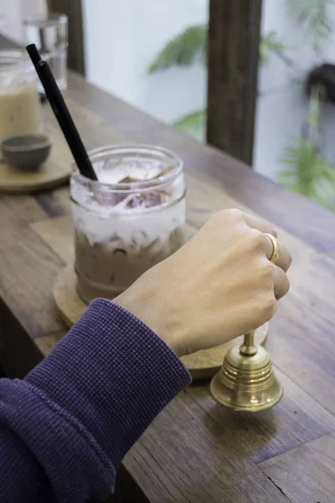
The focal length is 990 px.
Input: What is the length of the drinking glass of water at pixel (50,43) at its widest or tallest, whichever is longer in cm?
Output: 9.9 cm
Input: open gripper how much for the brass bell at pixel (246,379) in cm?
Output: 5.4 cm
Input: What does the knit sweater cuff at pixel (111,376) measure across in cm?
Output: 8.0 cm
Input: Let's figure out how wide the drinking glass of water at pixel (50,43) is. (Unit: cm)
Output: 5.6 cm
